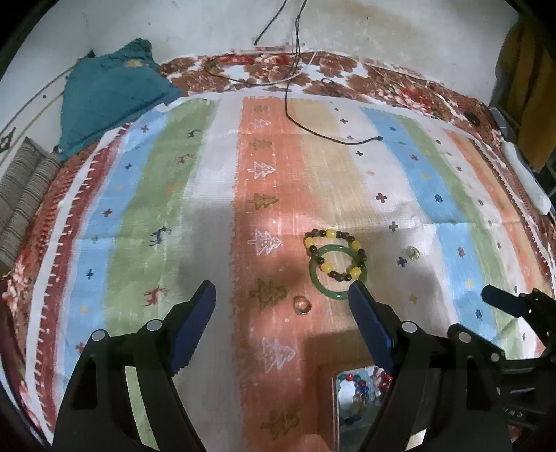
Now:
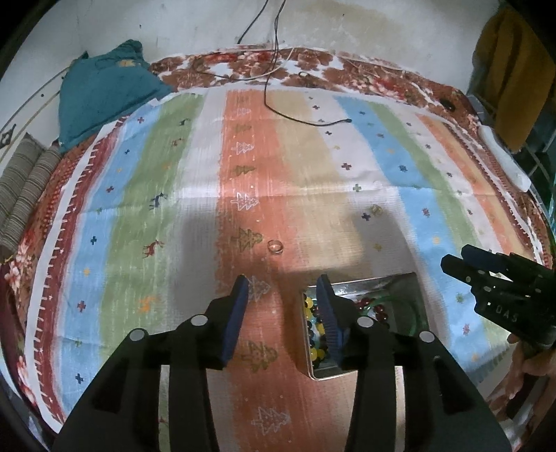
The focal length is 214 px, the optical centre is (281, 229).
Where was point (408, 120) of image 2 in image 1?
[438, 138]
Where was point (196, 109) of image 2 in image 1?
[208, 118]
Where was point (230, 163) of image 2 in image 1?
[247, 189]
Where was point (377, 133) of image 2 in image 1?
[410, 154]
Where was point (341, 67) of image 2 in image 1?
[365, 74]
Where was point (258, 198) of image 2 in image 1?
[281, 237]
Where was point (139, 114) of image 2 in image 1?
[143, 122]
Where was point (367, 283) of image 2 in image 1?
hidden
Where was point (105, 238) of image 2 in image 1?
[102, 273]
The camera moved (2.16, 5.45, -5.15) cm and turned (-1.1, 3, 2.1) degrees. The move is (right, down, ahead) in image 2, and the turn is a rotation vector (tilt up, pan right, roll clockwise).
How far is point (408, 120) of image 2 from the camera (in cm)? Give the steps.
Match in image 1: (438, 138)
Lens distortion: too large to triangulate
Depth by eye ≈ 54.9 cm
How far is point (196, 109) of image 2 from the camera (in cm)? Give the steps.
Match in image 1: (208, 118)
Lens distortion: too large to triangulate
Depth by eye ≈ 44.4 cm
